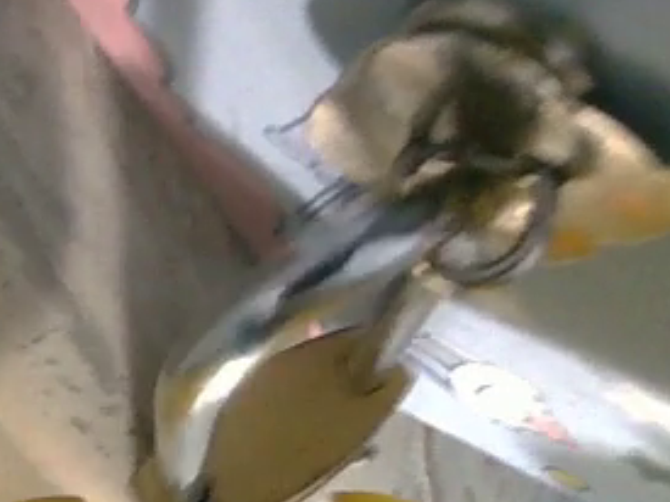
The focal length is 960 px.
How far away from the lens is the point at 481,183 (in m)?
0.065

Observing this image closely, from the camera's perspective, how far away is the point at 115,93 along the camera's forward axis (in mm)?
89

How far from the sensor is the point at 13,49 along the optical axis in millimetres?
78

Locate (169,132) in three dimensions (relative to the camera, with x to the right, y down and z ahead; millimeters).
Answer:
(-17, -12, 97)

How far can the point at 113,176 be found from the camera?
0.304 feet

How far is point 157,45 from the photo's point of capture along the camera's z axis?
0.083 meters

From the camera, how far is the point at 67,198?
8.9 cm

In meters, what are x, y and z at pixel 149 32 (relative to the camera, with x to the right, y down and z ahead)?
(-0.016, -0.019, 0.082)

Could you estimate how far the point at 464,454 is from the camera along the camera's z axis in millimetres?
186

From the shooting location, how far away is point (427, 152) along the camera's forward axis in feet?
0.213

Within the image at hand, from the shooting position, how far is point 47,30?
0.264 feet
